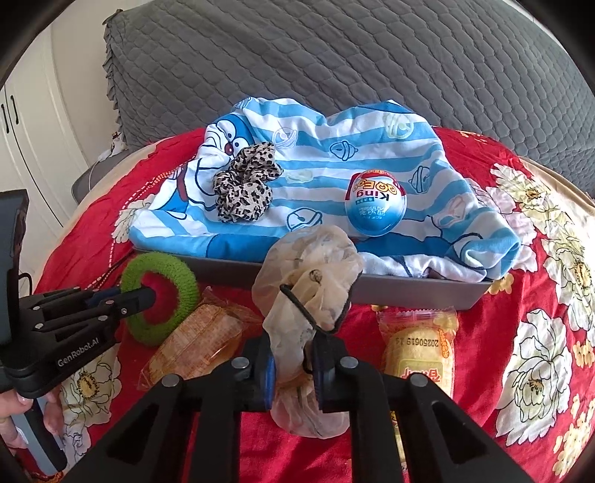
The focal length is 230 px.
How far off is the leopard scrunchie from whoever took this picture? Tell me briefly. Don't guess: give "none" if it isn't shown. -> 21.2 centimeters from the camera.
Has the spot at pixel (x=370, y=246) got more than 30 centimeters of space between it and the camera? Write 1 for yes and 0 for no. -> 0
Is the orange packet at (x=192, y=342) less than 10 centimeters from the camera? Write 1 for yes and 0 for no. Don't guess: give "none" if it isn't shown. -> 0
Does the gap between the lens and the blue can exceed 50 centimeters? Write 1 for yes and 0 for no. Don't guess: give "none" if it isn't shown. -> none
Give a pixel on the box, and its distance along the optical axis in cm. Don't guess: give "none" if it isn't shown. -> (x=409, y=292), 13.0 centimeters
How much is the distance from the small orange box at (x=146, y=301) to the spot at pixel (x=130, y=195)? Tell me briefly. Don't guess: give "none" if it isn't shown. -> none
